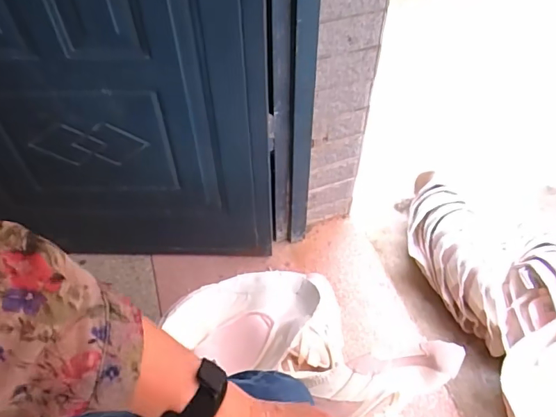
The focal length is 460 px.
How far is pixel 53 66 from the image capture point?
673 millimetres

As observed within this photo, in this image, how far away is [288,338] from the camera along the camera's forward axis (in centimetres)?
56.2

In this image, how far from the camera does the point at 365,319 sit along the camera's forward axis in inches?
38.75

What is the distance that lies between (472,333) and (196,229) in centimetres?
62.6

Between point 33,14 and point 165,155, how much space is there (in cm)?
29.6

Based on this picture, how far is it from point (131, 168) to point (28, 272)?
1.943 feet

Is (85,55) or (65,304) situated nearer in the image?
(65,304)

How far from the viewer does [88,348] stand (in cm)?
29.3

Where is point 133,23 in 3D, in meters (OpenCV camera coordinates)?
(-0.201, -0.257, 0.637)

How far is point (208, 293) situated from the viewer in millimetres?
649

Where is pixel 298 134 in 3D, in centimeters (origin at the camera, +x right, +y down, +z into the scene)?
(3.8, -13.9, 85.9)

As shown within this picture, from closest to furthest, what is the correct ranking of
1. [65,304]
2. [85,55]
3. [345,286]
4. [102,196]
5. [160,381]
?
[65,304] → [160,381] → [85,55] → [102,196] → [345,286]

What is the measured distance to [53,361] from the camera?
0.954ft

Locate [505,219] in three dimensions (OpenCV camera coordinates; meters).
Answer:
(0.555, 0.026, 1.119)

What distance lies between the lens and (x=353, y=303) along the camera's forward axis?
3.298ft

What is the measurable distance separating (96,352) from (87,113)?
0.551 meters

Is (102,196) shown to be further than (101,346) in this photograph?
Yes

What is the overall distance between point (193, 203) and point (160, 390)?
62.8cm

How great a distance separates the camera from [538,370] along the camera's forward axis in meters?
0.820

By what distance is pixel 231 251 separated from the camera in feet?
3.479

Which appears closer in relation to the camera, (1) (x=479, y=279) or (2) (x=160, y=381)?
(2) (x=160, y=381)

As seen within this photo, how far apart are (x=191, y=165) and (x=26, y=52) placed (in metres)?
0.310

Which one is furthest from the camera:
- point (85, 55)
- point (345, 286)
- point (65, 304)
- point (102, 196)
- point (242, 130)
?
point (345, 286)
